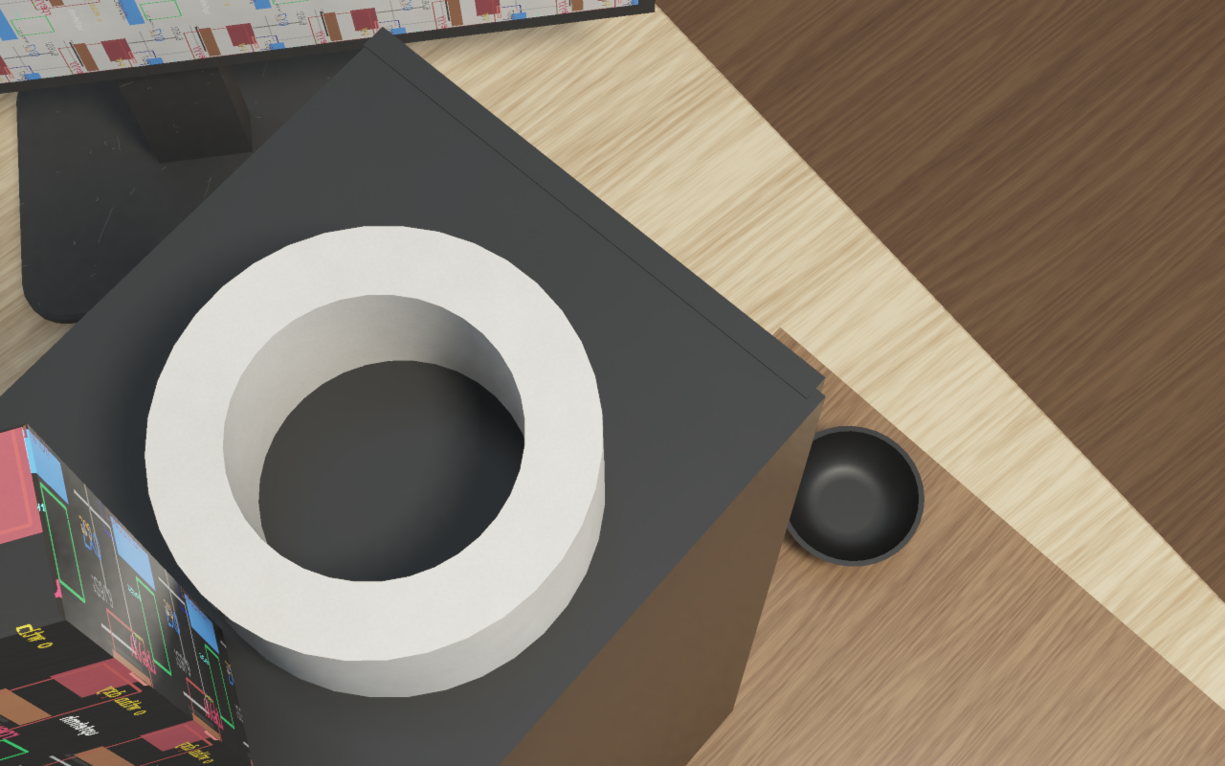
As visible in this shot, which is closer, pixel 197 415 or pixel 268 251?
pixel 197 415

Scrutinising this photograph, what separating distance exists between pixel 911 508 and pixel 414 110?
0.526m

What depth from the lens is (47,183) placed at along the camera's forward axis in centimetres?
108.8

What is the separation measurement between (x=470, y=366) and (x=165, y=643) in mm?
133

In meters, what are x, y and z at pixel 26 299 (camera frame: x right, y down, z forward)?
(-0.335, -0.048, 1.065)

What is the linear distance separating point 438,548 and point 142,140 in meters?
0.660

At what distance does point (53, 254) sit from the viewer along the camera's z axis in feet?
3.518

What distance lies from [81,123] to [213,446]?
69.0 centimetres

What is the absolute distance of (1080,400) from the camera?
2.014 m

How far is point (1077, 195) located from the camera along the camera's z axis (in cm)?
209.7

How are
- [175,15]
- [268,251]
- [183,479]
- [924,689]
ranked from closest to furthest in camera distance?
[183,479] → [268,251] → [175,15] → [924,689]

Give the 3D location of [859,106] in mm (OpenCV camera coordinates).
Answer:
(284, -317, 2138)

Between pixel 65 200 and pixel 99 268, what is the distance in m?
0.049

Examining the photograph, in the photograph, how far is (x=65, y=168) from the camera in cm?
109.1

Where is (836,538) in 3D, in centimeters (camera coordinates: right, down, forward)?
(12.2, 8.5, 101.7)

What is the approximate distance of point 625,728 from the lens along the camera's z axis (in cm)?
65.6

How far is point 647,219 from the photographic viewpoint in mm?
1088

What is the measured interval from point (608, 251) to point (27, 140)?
26.21 inches

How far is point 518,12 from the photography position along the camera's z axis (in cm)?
97.2

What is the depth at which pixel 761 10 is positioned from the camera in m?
2.182

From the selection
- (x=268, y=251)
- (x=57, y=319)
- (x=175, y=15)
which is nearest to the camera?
(x=268, y=251)

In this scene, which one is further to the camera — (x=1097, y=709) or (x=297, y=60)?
(x=297, y=60)
